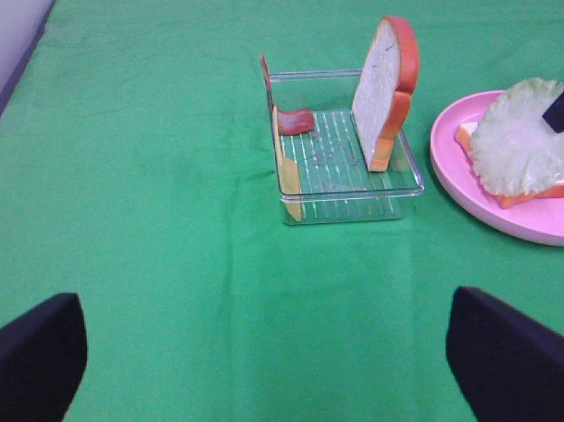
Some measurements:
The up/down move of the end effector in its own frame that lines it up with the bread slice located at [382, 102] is 0.5 centimetres up.
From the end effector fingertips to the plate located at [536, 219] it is 41.2 centimetres.
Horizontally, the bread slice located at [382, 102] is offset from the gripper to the right.
